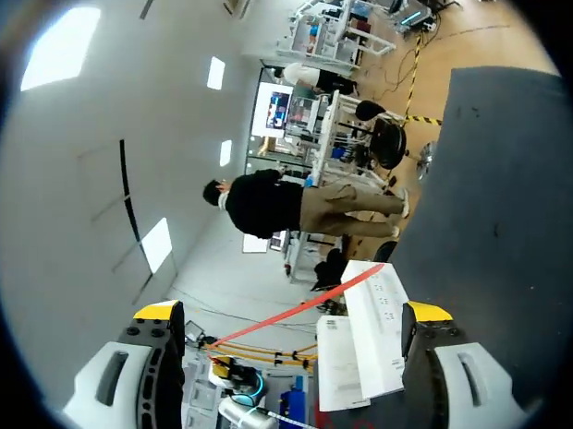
Operator: What is the depth value of pixel (157, 298)? No need to be exact. Spell it out.
Robot: Two hundred thirty-two centimetres.
Operator: Pick the farther one: pixel (420, 138) or pixel (308, 265).
Robot: Pixel (308, 265).
Operator: how far away is pixel (354, 207) from the camera in this shot
No need to be exact. Spell it out.
Robot: One hundred forty-two centimetres.
Operator: distance from pixel (182, 109) to pixel (308, 265)? No need to be exact. Spell it out.
Robot: Two hundred ninety-nine centimetres.
Operator: In this picture, how far from the camera is pixel (182, 109)? No need to be exact. Spell it out.
Robot: Two hundred sixteen centimetres.
Operator: Is pixel (250, 276) less than 100 centimetres from the camera? Answer yes or no.
Robot: No.
Operator: Find the real distance, not the image one, between pixel (250, 276) and pixel (420, 138). No need to be exact. Spell it out.
Robot: Three hundred twenty-four centimetres.
Operator: Estimate how far from the lens pixel (214, 69) is. No need to be exact. Spell it out.
Robot: Two hundred fifty-four centimetres.
